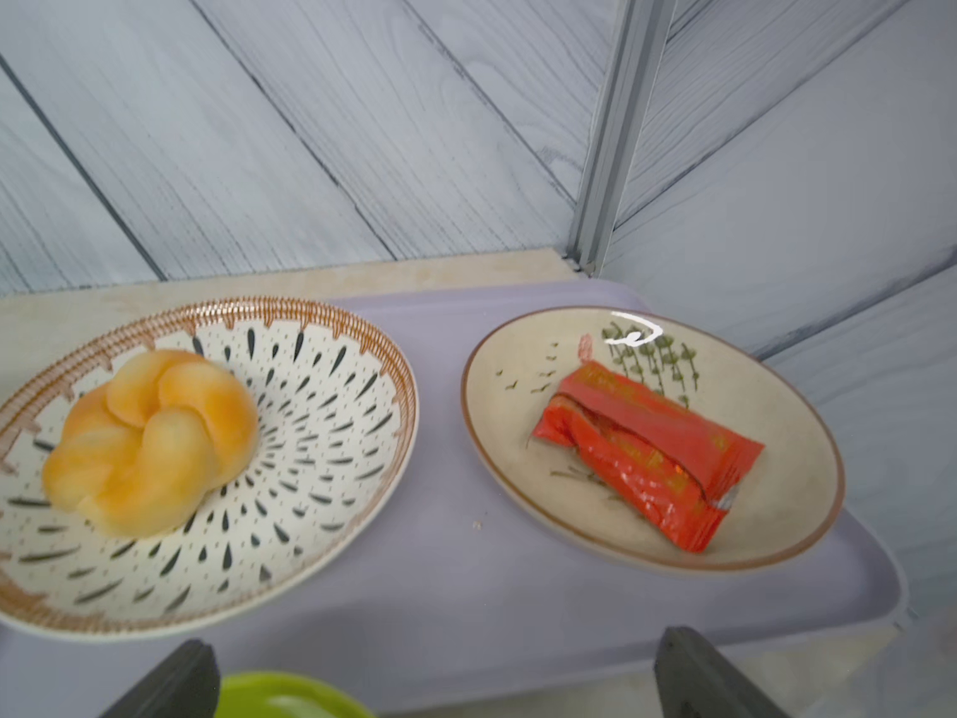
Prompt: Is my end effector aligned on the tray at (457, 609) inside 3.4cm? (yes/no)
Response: no

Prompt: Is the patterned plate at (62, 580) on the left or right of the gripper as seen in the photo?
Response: From what I can see, left.

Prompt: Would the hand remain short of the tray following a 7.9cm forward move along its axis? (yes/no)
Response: no

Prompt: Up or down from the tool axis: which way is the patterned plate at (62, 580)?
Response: Shift down.

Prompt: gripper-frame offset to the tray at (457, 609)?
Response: Shift 1.5cm to the right, 5.7cm down and 5.6cm forward.

